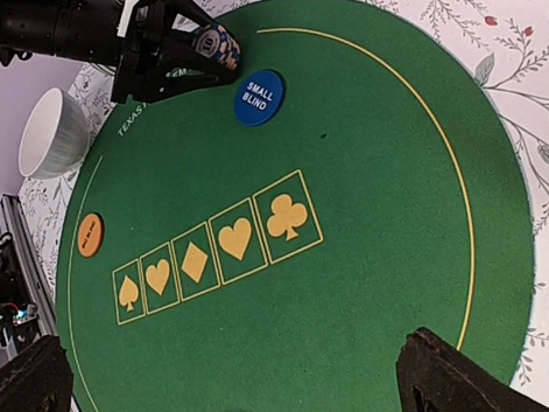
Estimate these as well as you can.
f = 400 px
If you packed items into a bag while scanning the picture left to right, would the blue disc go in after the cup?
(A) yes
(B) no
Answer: (A) yes
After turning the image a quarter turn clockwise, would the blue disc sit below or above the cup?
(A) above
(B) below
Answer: (B) below
